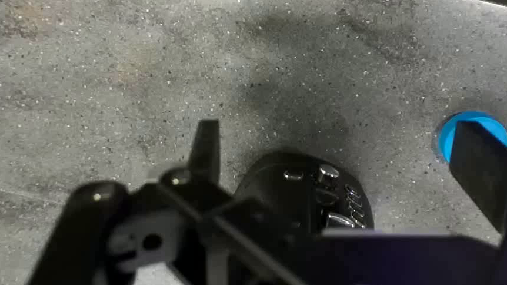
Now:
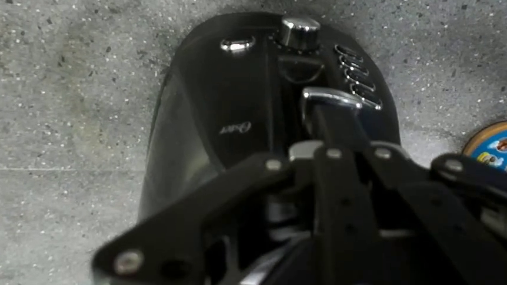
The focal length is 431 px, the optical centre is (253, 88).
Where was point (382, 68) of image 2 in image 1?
[371, 200]
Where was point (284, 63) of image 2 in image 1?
[317, 192]
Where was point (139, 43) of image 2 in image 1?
[230, 157]
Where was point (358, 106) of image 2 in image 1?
[352, 226]
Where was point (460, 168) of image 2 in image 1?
on the gripper
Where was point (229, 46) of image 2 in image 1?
[288, 176]
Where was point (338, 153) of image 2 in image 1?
on the gripper
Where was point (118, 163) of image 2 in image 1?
hidden
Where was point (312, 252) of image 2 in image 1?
on the gripper
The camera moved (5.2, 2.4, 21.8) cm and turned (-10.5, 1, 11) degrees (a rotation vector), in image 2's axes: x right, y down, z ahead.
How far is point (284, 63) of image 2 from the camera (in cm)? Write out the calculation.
Same point in image 1: (317, 192)
Lens distortion: small
With the camera's turn undone = (317, 192) rotated by (10.5, -1, -11) degrees = (319, 98)
Parallax in x = 319 - 284 = 35 px
Pixels from centre = 319 - 253 = 66 px
Depth = (focal length * move right - pixels from centre * move ahead) / parallax = (431 * 5.2 - 66 * 21.8) / 35 = (2241.2 - 1438.8) / 35 = 802.4 / 35 = 22.9 cm
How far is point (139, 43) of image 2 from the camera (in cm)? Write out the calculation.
Same point in image 1: (230, 157)
Lens distortion: small
With the camera's turn undone = (230, 157) rotated by (10.5, -1, -11) degrees = (229, 82)
Parallax in x = 229 - 139 = 90 px
Pixels from centre = 229 - 253 = -24 px
Depth = (focal length * move right - pixels from centre * move ahead) / parallax = (431 * 5.2 - (-24) * 21.8) / 90 = (2241.2 - (-523.2)) / 90 = 2764.4 / 90 = 30.7 cm
